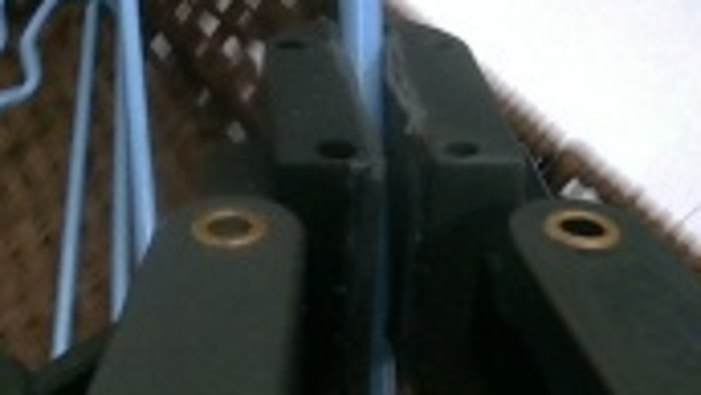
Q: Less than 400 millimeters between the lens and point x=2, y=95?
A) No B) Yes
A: B) Yes
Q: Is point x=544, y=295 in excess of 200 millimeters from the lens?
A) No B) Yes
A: A) No
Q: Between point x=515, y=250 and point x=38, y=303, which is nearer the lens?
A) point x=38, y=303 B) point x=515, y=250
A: B) point x=515, y=250
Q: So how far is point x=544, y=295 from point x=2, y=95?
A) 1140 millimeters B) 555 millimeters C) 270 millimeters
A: C) 270 millimeters
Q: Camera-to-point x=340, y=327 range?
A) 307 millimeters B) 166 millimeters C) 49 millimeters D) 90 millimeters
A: D) 90 millimeters
